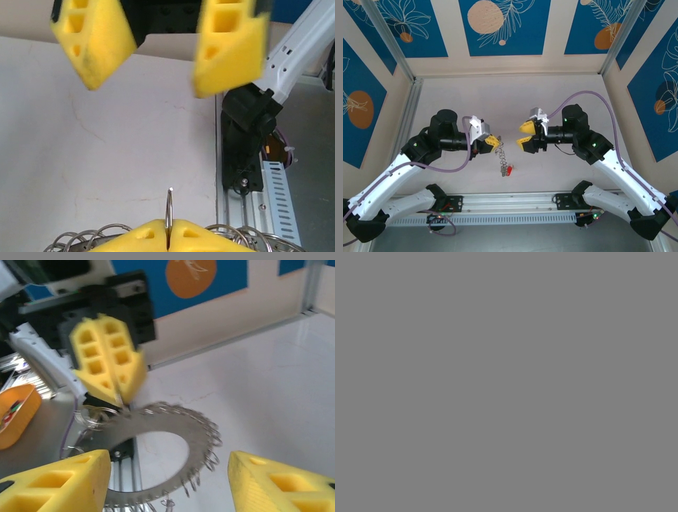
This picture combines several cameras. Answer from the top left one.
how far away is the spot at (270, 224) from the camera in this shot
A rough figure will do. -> 17 in
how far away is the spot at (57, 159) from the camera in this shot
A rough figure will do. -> 19 in
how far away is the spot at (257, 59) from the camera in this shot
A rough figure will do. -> 5 in
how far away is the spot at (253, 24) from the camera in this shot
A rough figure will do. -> 4 in
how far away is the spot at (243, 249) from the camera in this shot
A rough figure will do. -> 3 in
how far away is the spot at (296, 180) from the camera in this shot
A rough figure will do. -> 20 in
